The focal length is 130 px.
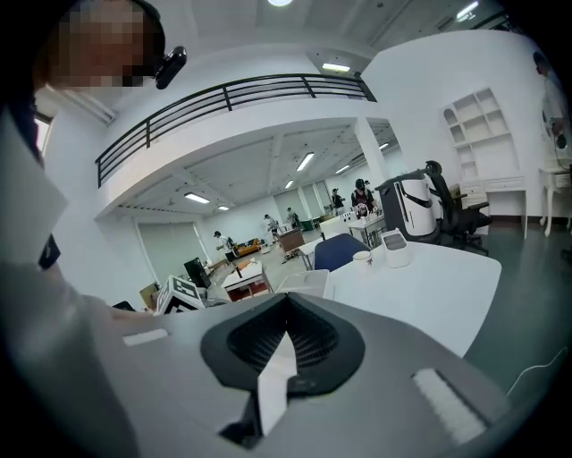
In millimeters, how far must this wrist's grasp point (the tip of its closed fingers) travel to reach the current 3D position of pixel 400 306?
425

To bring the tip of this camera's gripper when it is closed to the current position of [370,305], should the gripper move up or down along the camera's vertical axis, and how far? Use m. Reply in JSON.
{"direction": "down", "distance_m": 0.193}

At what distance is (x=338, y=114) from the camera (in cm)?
177.7

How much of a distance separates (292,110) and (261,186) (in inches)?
135.56

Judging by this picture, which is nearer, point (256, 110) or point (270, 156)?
point (256, 110)

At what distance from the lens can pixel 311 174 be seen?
16.322 feet

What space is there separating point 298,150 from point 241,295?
11.427 feet

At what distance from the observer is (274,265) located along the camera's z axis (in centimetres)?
391.0

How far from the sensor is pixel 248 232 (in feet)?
17.528

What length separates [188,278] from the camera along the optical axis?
3.749m

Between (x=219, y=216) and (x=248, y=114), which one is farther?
(x=219, y=216)

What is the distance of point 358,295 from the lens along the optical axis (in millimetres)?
419

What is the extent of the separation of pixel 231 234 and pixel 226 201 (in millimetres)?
1367

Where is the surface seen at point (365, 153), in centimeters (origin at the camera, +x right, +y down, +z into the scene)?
(143.9, -139.1, 211.3)

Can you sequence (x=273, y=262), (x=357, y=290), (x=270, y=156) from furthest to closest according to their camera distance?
(x=273, y=262), (x=270, y=156), (x=357, y=290)

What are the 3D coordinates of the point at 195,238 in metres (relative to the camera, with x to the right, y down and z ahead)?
(-3.801, 0.409, 4.868)

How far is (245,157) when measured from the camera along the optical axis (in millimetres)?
2681

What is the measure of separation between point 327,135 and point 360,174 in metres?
2.858

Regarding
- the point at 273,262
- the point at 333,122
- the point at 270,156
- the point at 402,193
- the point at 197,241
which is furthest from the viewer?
the point at 197,241

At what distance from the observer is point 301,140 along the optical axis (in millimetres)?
2741

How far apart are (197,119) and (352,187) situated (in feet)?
18.625

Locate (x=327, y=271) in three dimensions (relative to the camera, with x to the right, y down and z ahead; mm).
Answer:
(158, 174, 518)

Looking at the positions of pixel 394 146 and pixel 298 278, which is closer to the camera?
pixel 298 278

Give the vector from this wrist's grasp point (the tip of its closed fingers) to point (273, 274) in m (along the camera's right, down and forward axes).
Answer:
(-0.357, 1.104, 3.188)

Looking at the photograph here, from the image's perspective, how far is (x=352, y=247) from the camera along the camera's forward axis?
90.0 centimetres

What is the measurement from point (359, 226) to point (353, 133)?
2354 millimetres

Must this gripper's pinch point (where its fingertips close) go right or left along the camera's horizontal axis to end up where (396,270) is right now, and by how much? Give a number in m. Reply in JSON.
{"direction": "right", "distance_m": 0.440}
